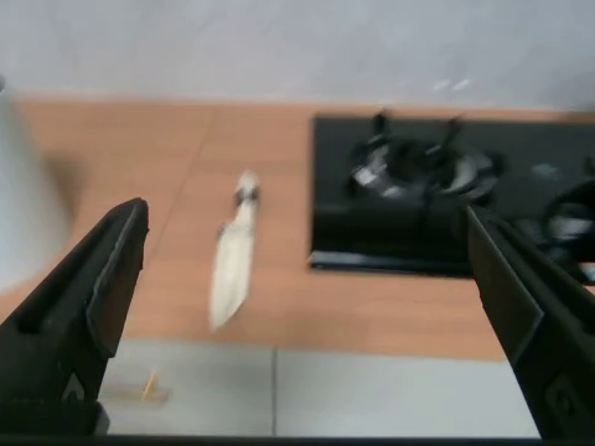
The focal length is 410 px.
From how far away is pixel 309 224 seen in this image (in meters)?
0.500

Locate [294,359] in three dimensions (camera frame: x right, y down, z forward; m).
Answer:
(-0.004, 0.128, 0.380)

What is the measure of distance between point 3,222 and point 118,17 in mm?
524

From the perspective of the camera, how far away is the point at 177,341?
1.248ft

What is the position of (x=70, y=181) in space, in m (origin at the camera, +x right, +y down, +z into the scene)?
(-0.323, -0.059, 0.552)

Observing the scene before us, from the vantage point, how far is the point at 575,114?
837 millimetres

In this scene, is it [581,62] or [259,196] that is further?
[581,62]

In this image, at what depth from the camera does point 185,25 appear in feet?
2.470

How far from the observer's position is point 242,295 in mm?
413

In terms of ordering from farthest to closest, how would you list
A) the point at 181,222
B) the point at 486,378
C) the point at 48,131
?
the point at 48,131
the point at 181,222
the point at 486,378

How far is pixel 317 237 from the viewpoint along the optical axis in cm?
48.6

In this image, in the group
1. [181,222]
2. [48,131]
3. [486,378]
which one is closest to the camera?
[486,378]

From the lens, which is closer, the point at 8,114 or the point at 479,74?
the point at 8,114

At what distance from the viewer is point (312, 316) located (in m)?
0.405

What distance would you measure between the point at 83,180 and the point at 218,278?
0.286m

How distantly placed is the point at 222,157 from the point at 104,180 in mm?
171

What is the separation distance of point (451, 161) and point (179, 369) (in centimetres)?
47.5

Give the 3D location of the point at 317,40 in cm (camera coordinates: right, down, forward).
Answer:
(3.7, -34.7, 76.6)

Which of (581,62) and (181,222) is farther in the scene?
(581,62)

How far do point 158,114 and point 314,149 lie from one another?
0.973 feet

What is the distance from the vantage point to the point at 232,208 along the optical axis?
520 mm

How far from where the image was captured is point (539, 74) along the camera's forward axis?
0.800 metres

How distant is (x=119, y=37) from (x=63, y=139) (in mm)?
272
